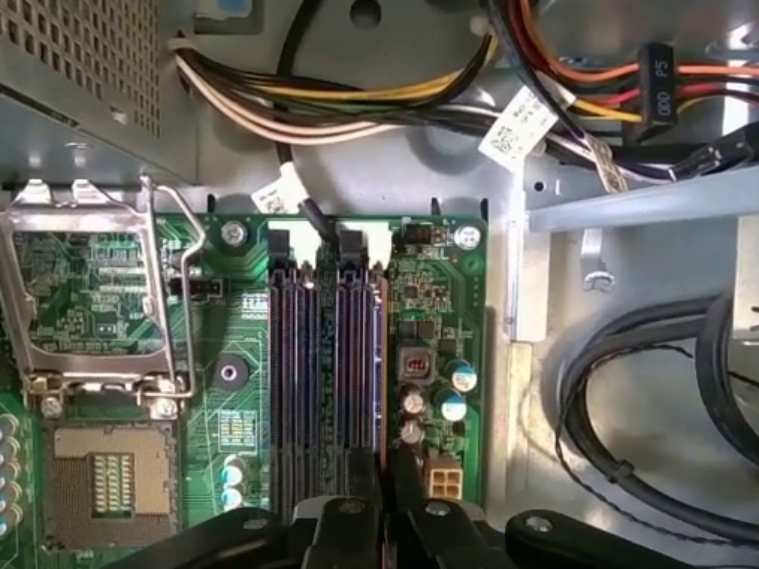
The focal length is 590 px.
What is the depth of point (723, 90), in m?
0.165
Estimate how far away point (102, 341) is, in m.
0.182
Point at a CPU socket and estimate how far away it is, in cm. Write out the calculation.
Location: (108, 486)
Opposite edges: (44, 486), (175, 486)
Size in pixels = 175 − 44 = 131 px
Actual size ≈ 4.2 cm
Distance from the camera = focal length × actual size / size in pixels = 590 × 4.2 / 131 = 18.9 cm
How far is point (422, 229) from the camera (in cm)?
17.8
